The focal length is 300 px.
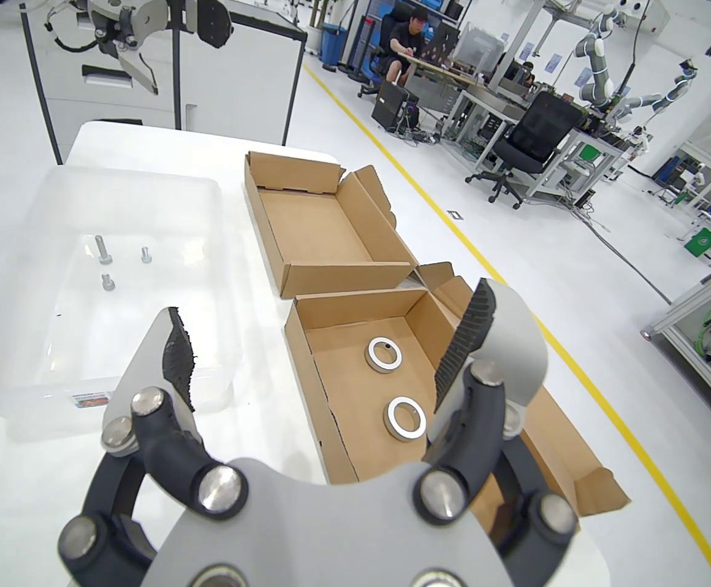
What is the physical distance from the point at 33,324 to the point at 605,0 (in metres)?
5.86

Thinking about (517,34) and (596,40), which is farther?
(517,34)

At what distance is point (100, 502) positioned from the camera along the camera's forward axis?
0.06 m

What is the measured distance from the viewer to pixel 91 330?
0.30 meters

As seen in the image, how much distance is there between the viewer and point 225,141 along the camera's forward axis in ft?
2.24

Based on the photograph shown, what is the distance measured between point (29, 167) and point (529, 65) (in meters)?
5.62

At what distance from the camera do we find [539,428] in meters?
0.50

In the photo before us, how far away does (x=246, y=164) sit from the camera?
0.53 metres

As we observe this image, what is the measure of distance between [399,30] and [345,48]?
109.6cm

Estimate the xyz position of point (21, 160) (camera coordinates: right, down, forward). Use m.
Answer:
(-1.770, -0.707, 1.329)

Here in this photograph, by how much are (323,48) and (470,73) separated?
2313 millimetres

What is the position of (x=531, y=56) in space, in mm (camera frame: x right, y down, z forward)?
(2533, -3412, 4139)

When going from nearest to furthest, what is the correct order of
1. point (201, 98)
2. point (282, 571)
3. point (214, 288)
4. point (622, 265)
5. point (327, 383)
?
point (282, 571)
point (327, 383)
point (214, 288)
point (201, 98)
point (622, 265)

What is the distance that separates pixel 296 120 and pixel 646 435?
3.62 metres

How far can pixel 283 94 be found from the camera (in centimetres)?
97.7

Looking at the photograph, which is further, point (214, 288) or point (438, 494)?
point (214, 288)

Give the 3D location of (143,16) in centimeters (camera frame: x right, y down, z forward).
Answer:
(-21.9, -28.8, 26.7)

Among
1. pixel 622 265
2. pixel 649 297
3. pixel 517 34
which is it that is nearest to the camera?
pixel 649 297

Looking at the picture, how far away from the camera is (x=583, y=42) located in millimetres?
2752

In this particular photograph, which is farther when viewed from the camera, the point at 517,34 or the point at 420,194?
the point at 517,34

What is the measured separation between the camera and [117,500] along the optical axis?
0.06 meters

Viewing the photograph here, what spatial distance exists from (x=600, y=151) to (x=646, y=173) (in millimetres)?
2879

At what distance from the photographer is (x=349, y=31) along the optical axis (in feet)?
14.49
